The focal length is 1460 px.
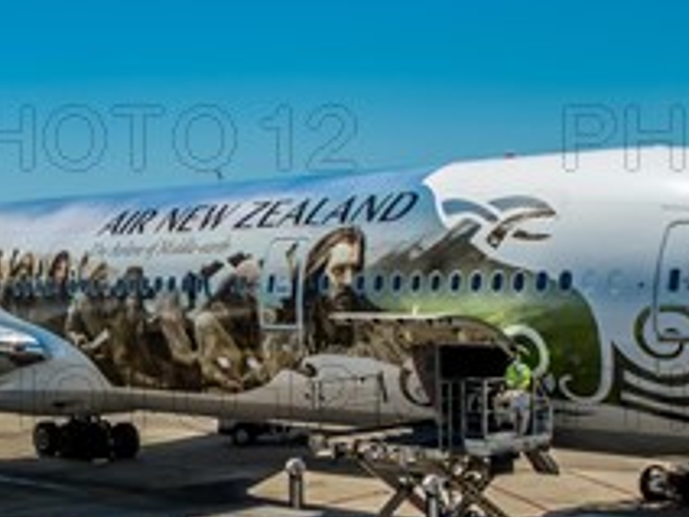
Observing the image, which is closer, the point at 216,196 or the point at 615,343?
the point at 615,343

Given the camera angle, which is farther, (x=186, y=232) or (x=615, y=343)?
(x=186, y=232)

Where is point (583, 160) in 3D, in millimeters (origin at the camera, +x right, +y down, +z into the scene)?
(2992, -1216, 18814)

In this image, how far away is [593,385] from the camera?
17.0 m

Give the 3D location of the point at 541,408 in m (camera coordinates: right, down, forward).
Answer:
(2.27, 1.74, 17.13)

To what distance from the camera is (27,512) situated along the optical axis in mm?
23543

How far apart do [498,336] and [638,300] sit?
1.84 meters

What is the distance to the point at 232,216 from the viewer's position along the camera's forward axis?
22.7 m

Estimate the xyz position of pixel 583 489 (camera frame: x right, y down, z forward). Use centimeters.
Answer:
(421, 409, 2604)

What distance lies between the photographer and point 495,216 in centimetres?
1850

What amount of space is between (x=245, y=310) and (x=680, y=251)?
7.26 m

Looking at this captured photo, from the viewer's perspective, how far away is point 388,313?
19.3 metres

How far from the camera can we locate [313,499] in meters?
24.5

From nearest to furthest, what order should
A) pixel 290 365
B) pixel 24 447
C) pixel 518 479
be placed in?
pixel 290 365
pixel 518 479
pixel 24 447

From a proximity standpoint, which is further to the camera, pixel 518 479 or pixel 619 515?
pixel 518 479

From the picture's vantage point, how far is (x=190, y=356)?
22.5 meters

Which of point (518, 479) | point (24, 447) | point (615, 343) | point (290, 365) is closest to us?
point (615, 343)

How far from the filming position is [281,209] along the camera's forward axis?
22.0m

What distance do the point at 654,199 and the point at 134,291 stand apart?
958 centimetres

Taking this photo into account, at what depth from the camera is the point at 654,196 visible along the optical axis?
17243 mm

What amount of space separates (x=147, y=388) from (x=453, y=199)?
6.93 m

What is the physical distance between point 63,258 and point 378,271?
7967 millimetres

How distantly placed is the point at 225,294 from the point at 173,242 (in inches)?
77.2
